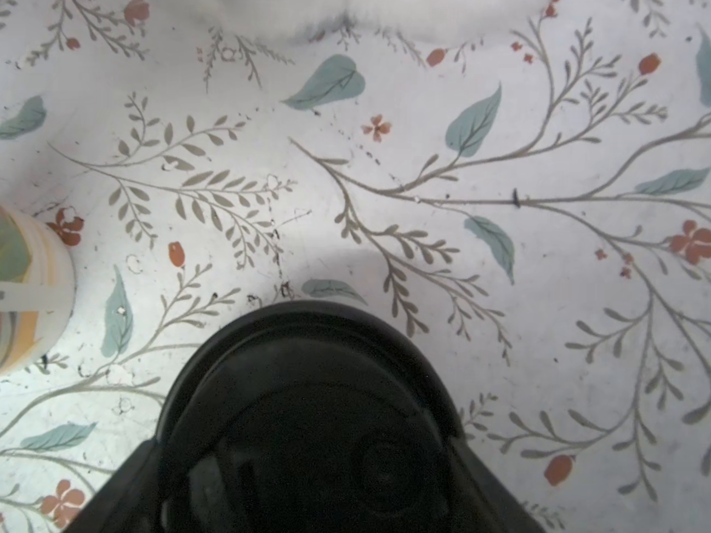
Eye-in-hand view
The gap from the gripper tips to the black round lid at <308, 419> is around 11 millimetres.
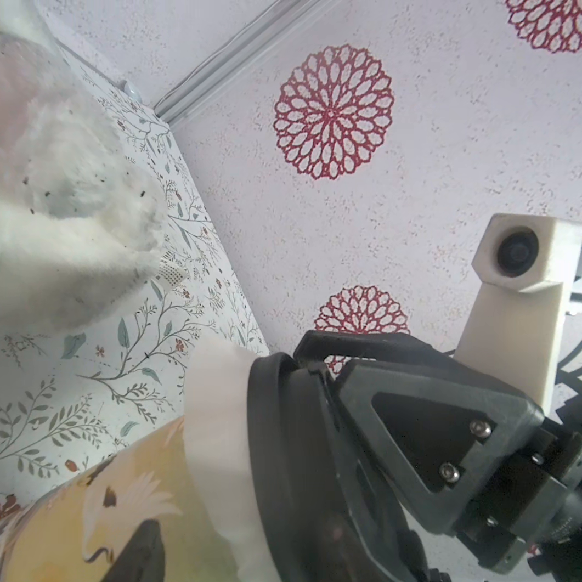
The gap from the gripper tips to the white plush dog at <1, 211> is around 170 millimetres.
